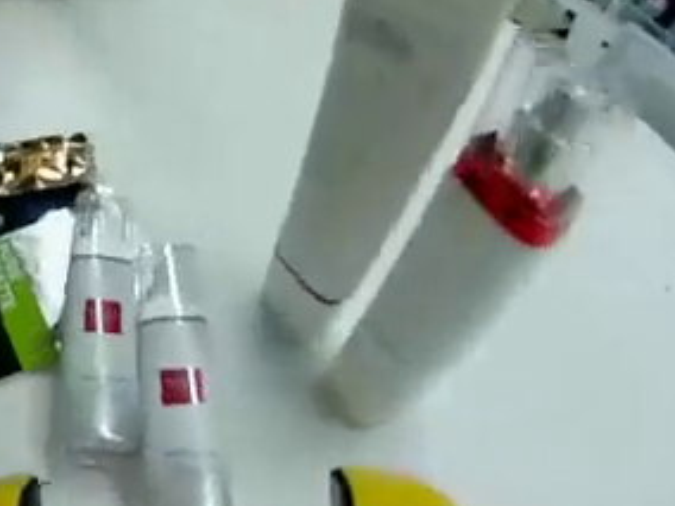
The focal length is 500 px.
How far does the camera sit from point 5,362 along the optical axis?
6.46 inches

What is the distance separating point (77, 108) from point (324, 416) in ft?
0.85

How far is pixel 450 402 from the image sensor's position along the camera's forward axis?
23.5 cm

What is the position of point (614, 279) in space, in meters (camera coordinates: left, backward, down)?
(-0.236, -0.371, 0.020)

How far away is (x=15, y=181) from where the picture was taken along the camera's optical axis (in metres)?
0.23

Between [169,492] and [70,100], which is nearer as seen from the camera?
[169,492]

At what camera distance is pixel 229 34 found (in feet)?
1.47

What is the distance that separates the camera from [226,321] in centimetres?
22.2

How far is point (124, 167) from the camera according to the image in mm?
271

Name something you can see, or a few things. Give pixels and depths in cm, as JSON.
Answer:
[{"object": "tube", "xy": [381, 115], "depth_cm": 15.8}, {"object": "red-collared bottle", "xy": [452, 269], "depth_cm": 15.0}]

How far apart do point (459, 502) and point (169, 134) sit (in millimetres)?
273

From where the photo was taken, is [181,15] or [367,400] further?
[181,15]

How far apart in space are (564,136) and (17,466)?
207 millimetres

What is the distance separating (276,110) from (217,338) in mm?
211

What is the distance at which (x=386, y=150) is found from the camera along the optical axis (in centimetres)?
16.3

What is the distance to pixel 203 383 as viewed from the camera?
16.6 cm

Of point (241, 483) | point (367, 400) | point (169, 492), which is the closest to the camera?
point (169, 492)

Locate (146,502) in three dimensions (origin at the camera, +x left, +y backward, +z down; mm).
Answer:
(63, -154, 91)
